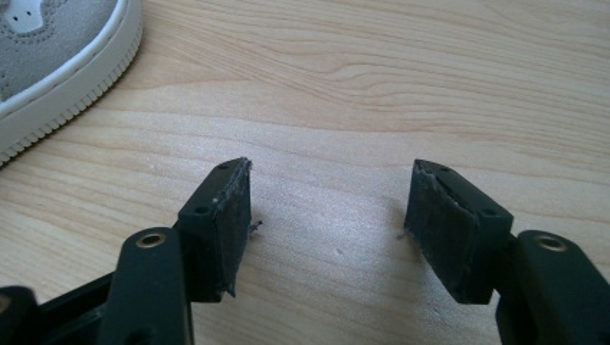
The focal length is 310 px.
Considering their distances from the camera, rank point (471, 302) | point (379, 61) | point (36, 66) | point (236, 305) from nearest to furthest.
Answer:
point (471, 302) → point (236, 305) → point (36, 66) → point (379, 61)

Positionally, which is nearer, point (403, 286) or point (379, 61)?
point (403, 286)

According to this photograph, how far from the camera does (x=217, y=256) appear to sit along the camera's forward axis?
0.07 meters

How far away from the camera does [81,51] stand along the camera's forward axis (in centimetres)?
12.0

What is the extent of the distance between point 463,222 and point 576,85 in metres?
0.12

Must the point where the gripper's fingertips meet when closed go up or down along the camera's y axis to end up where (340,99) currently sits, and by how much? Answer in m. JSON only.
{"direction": "up", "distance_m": 0.038}

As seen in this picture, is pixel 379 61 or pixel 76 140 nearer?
pixel 76 140

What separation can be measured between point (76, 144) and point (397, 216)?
12.5 cm

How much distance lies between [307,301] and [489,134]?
0.10 meters

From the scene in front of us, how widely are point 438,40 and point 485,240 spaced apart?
12.2 centimetres

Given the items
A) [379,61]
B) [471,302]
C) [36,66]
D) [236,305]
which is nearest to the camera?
[471,302]

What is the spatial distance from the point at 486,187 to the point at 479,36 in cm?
8.7

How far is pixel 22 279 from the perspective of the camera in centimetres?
9.7

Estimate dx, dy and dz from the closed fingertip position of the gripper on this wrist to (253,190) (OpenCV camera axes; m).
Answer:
(-0.027, 0.000, 0.000)

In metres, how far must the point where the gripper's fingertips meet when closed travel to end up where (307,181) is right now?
0.009

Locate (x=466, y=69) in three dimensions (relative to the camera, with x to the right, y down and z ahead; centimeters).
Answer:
(7.5, -4.7, 14.4)

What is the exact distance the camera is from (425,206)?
0.272 feet

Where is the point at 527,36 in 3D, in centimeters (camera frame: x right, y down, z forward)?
(11.2, -6.8, 15.6)

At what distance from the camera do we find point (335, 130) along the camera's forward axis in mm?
126

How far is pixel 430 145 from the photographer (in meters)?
0.12

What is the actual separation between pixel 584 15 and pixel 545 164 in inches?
4.23

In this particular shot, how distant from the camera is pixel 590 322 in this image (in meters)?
0.04

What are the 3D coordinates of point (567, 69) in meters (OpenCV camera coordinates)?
(0.122, -0.048, 0.144)

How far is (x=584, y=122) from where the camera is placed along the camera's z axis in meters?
0.13

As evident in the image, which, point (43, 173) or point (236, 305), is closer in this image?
point (236, 305)

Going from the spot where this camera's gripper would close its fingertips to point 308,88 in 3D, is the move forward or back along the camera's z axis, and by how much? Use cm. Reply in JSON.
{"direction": "forward", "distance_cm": 2.5}

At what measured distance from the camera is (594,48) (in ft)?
0.50
